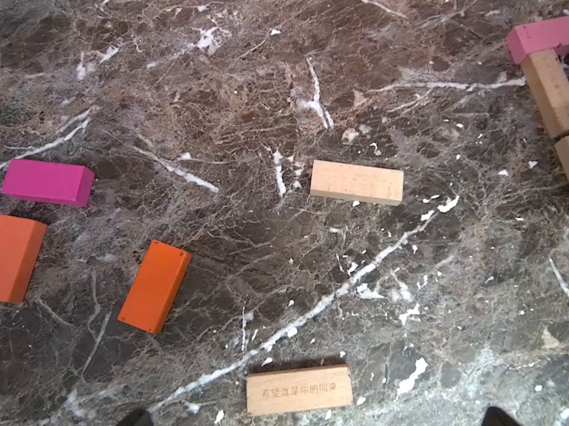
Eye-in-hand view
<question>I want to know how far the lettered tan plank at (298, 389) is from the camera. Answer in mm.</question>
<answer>about 238mm</answer>
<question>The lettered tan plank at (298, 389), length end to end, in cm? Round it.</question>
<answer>about 7cm</answer>
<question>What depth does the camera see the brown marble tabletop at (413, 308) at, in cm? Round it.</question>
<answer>about 27cm</answer>
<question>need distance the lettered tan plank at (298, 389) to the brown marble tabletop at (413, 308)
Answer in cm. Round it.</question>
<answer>about 11cm</answer>
